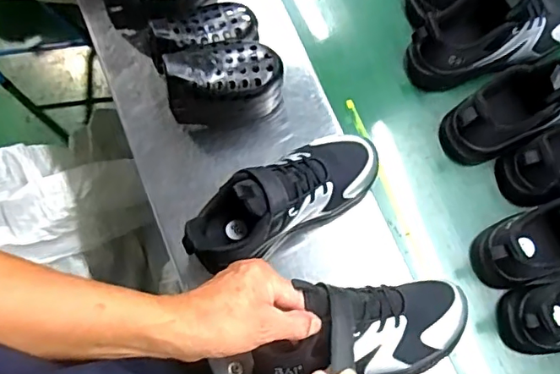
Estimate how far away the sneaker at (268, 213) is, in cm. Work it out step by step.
Opposite edges: (185, 251), (373, 146)
Physical span across the line of sight ≈ 22.7 cm
Span in the image = √((373 - 185)² + (251 - 146)²) = 215 px
Focal length ≈ 530 px
Depth = focal length × physical span / span in the image = 530 × 22.7 / 215 = 56.0 cm
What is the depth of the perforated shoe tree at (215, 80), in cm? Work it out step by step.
Opposite edges: (165, 85), (283, 85)
Physical span across the line of sight ≈ 13.0 cm
Span in the image = 283 - 165 = 118 px
Depth = focal length × physical span / span in the image = 530 × 13.0 / 118 = 58.4 cm
